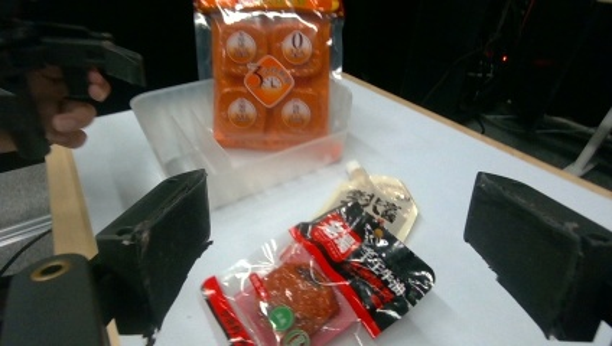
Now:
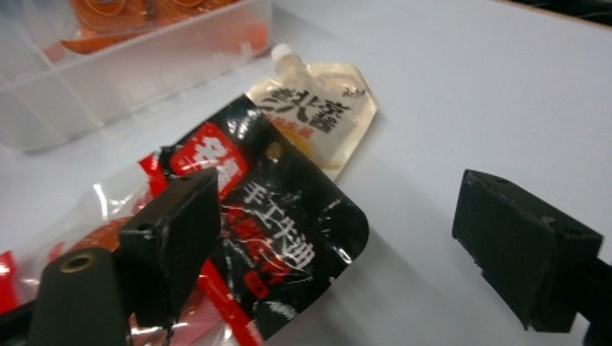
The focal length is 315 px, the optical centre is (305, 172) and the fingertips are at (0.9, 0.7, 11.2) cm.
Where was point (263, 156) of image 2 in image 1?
[369, 235]
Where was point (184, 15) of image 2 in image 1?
[286, 133]
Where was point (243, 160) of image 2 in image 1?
[357, 236]
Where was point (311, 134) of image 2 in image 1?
[382, 223]
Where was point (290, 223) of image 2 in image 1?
[389, 272]
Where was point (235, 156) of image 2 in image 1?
[351, 233]
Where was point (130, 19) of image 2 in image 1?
[253, 131]
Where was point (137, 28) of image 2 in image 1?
[255, 136]
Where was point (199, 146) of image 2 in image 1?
[327, 225]
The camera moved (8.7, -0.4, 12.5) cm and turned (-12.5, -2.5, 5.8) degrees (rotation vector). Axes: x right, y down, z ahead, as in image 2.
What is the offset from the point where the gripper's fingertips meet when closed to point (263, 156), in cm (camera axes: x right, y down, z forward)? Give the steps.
In image 1: (369, 235)
Lens distortion: small
With the camera's turn undone = (369, 235) rotated by (12.5, 2.5, -5.8) degrees = (385, 158)
Disparity in x = 385 - 263 = 122 px
Pixels from centre = 385 - 305 = 80 px
Depth = (focal length * move right - pixels from centre * move ahead) / disparity = (315 * 8.7 - 80 * 12.5) / 122 = (2740.5 - 1000) / 122 = 1740.5 / 122 = 14.3 cm
Right of the camera = (x - centre x) * depth / focal length = (263 - 305) * 14.3 / 315 = -1.9 cm
Down from the camera = (y - centre y) * depth / focal length = (156 - 172) * 14.3 / 315 = -0.7 cm
Offset = (right, down, depth) - fingertips = (-1.9, -0.7, 14.3) - (0.9, 0.7, 11.2) = (-2.8, -1.4, 3.1) cm
Would closing now pinch that exact spot? no
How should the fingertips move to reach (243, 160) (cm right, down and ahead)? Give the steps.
In image 1: (357, 236)
Lens distortion: small
With the camera's turn undone = (357, 236) rotated by (12.5, 2.5, -5.8) degrees = (373, 161)
Disparity in x = 373 - 243 = 130 px
Pixels from centre = 373 - 305 = 68 px
Depth = (focal length * move right - pixels from centre * move ahead) / disparity = (315 * 8.7 - 68 * 12.5) / 130 = (2740.5 - 850) / 130 = 1890.5 / 130 = 14.5 cm
Right of the camera = (x - centre x) * depth / focal length = (243 - 305) * 14.5 / 315 = -2.9 cm
Down from the camera = (y - centre y) * depth / focal length = (160 - 172) * 14.5 / 315 = -0.6 cm
Offset = (right, down, depth) - fingertips = (-2.9, -0.6, 14.5) - (0.9, 0.7, 11.2) = (-3.8, -1.3, 3.3) cm
Would closing now pinch that exact spot? no
